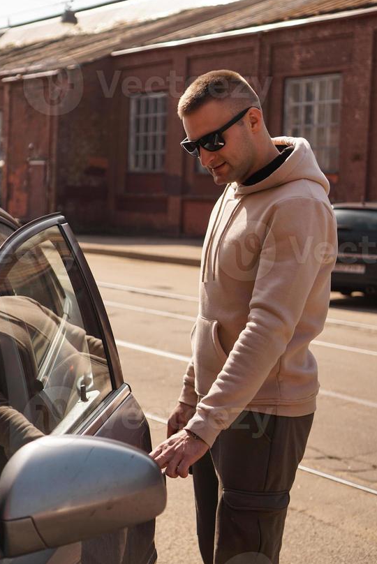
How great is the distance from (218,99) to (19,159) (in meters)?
29.3

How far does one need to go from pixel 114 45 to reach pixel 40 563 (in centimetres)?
3002

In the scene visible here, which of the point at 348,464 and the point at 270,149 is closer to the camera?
the point at 270,149

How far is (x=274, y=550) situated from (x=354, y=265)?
10.9m

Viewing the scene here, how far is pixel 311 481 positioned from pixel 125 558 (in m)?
2.90

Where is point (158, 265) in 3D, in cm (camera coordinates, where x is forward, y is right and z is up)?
(1935, -70, 38)

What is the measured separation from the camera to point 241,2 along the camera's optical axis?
1171 inches

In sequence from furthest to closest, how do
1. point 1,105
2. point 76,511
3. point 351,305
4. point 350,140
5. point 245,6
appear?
point 1,105, point 245,6, point 350,140, point 351,305, point 76,511

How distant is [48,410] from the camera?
7.19ft

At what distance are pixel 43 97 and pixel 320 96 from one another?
11031 millimetres

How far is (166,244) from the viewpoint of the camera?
2407 centimetres

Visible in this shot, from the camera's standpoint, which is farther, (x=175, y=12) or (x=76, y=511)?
(x=175, y=12)

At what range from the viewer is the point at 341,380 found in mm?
7422

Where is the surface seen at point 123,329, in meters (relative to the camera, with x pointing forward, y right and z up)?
(9.76, -0.76, -0.56)

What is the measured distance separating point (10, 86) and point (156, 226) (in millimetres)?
8527

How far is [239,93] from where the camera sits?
2.48 metres

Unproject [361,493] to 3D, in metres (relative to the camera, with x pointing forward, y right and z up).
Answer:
(4.70, 0.97, -1.18)

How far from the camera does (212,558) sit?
2776mm

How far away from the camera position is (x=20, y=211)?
102ft

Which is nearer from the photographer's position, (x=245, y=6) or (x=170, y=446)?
(x=170, y=446)

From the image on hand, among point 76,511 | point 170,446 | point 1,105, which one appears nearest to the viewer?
point 76,511

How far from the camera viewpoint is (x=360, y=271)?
42.9ft

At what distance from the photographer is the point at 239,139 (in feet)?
8.26
